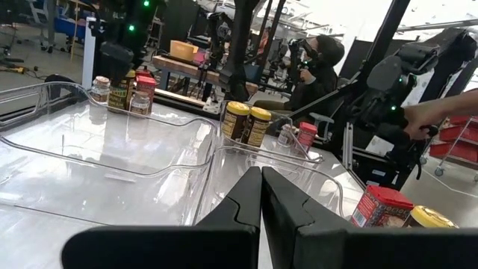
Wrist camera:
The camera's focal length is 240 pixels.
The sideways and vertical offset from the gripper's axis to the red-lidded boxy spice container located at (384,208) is 8 in right and 7 in down.
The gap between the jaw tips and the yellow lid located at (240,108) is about 16 in.
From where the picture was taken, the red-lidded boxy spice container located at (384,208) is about 15 in away.
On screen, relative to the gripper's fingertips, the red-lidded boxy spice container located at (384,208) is lower.
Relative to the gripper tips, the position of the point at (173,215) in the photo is lower.
